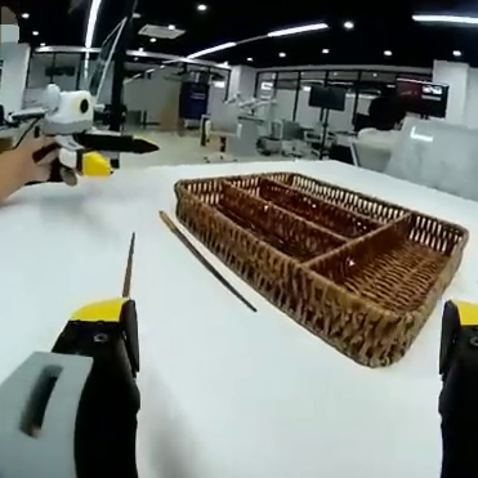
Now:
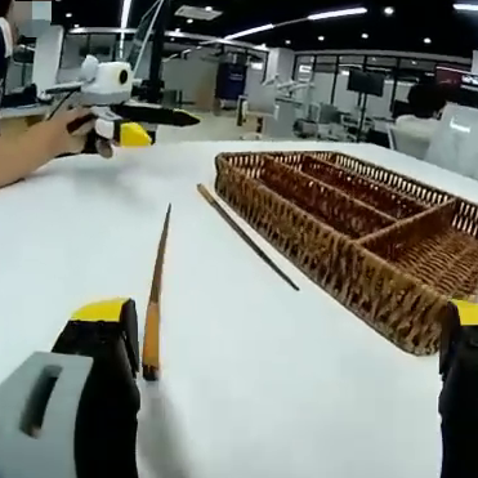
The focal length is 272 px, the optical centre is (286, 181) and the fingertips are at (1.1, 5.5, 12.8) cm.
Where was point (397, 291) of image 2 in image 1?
[345, 311]
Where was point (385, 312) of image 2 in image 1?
[338, 328]
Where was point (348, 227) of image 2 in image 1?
[303, 247]
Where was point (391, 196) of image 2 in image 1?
[346, 215]
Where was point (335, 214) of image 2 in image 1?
[290, 236]
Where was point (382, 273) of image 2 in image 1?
[328, 294]
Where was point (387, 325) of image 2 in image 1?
[341, 340]
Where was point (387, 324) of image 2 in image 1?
[340, 339]
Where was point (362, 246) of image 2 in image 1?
[310, 269]
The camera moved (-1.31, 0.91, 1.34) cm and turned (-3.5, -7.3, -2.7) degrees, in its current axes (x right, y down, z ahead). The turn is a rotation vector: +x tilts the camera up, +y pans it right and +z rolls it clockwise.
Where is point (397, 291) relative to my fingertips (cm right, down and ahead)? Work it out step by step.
Same point in image 1: (345, 311)
Lens distortion: too large to triangulate
Estimated depth ~ 15.5 cm
Right of the camera ~ 7.1 cm
Down from the camera ~ 7.1 cm
From the fingertips = (right, down, depth) - fingertips = (7.1, 7.1, 15.5) - (1.1, 5.5, 12.8) = (6.0, 1.6, 2.7) cm
Would closing now pinch that exact spot? no
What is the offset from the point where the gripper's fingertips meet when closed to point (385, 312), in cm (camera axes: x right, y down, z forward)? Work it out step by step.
Same point in image 1: (338, 328)
Lens distortion: too large to triangulate
Estimated depth ~ 16.2 cm
Right of the camera ~ 6.8 cm
Down from the camera ~ 8.9 cm
From the fingertips = (right, down, depth) - fingertips = (6.8, 8.9, 16.2) - (1.1, 5.5, 12.8) = (5.7, 3.4, 3.4) cm
Would closing now pinch that exact spot? no
